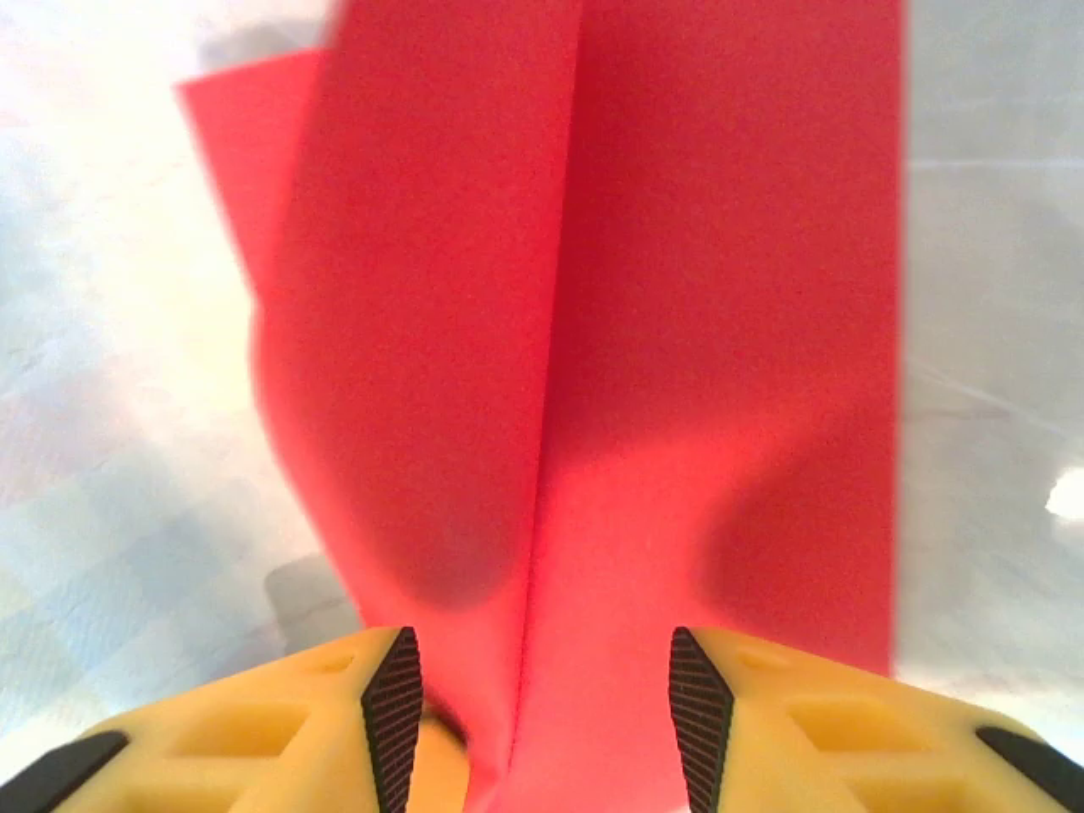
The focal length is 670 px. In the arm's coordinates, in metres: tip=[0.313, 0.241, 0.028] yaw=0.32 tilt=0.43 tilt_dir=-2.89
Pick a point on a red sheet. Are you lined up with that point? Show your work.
Red sheet: at (544, 478)
Spot straight below the gripper: (590, 582)
Gap right in the image ≈ -0.007 m
Gap up in the image ≈ 0.019 m
Image right, in the arm's axes = (cos(yaw), sin(yaw)) = (cos(0.32), sin(0.32)) = (0.949, 0.315)
Image up, in the arm's axes = (-sin(yaw), cos(yaw)) = (-0.315, 0.949)
Move = gap right * image right + gap up * image up = -0.007 * (0.949, 0.315) + 0.019 * (-0.315, 0.949) = (-0.013, 0.016) m
Target = tip + move = (0.313, 0.241) + (-0.013, 0.016) = (0.300, 0.257) m
Distance to move = sqrt((-0.013)^2 + 0.016^2) = 0.021 m
Lined up (within 0.02 m)? 0.021 >= 0.02, so no
